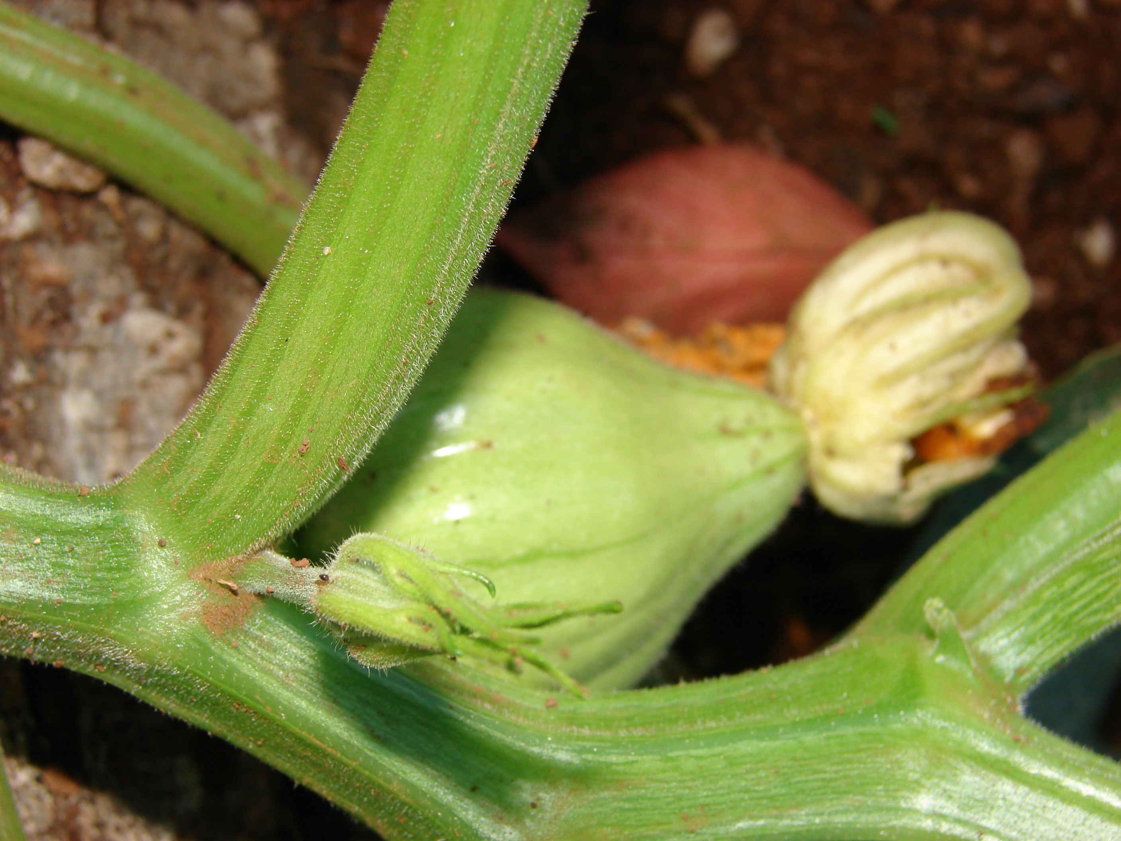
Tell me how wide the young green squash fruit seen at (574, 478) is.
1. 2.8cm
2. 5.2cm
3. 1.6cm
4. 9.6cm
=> 2
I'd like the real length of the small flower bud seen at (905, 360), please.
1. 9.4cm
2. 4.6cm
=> 2
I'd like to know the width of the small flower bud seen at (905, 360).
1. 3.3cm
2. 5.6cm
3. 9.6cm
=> 1
